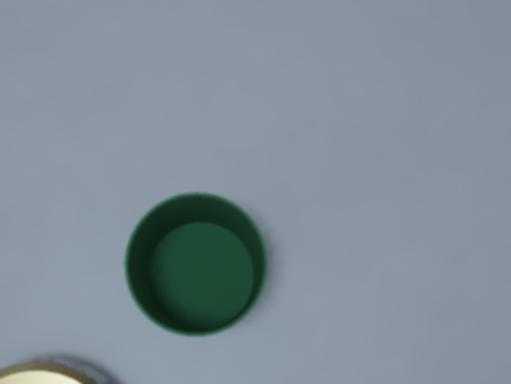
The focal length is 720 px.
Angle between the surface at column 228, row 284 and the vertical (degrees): 90
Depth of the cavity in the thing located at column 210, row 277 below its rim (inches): 2.7
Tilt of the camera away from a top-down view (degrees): 11
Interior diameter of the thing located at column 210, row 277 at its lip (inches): 2.1
